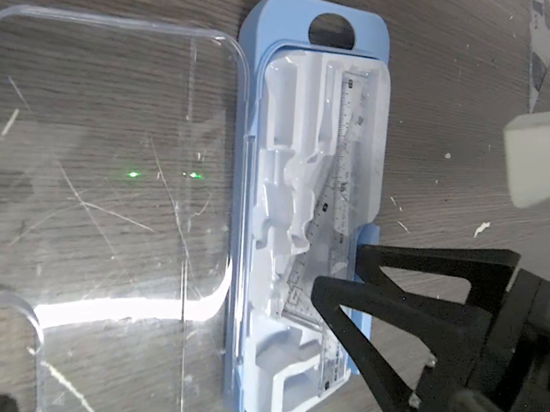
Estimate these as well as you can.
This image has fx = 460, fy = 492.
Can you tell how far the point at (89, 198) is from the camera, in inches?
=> Close to 6.3 inches.
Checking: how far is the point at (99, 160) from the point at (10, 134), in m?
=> Straight line: 0.032 metres.
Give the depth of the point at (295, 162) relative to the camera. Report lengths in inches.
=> Depth: 8.3 inches.
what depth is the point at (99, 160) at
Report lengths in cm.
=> Roughly 16.0 centimetres.
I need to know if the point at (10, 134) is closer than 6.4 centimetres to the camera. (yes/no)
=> no
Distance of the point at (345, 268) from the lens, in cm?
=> Looks like 25.6 centimetres.
